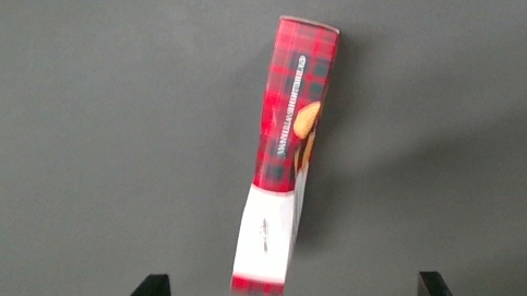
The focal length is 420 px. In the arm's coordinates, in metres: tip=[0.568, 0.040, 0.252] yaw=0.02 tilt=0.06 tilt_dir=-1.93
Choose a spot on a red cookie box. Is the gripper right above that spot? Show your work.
Red cookie box: at (286, 156)
Spot straight below the gripper: (310, 160)
Offset right in the image ≈ -0.016 m
Offset up in the image ≈ 0.010 m
Image right, in the arm's axes = (cos(yaw), sin(yaw)) = (cos(0.02), sin(0.02)) = (1.000, 0.020)
Image up, in the arm's axes = (-sin(yaw), cos(yaw)) = (-0.020, 1.000)
Move = offset right × image right + offset up × image up = -0.016 × (1.000, 0.020) + 0.010 × (-0.020, 1.000) = (-0.016, 0.010) m
Goal = tip + move = (0.568, 0.040) + (-0.016, 0.010) = (0.552, 0.050) m
Length of the move = √((-0.016)² + 0.010²) = 0.019 m
Lined up (within 0.02 m)? 0.019 < 0.02, so yes
